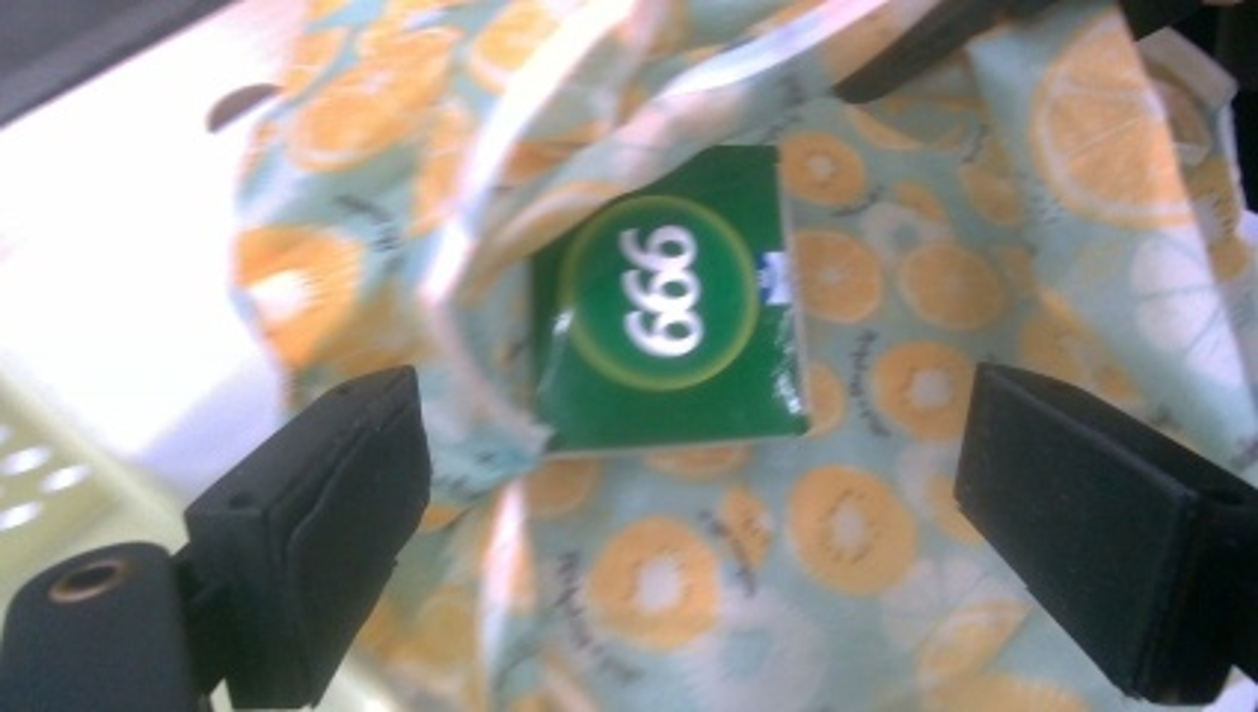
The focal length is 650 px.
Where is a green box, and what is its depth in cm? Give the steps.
Position in the image: (666, 330)
Opposite edges: (535, 309), (790, 288)
Apparent size = √((790 − 535)² + (309 − 288)²) = 256 px
True size ≈ 7.0 cm
Depth = focal length × true size / apparent size = 650 × 7.0 / 256 = 17.8 cm
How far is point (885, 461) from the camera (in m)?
0.25
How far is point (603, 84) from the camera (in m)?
0.14
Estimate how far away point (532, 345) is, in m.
0.17
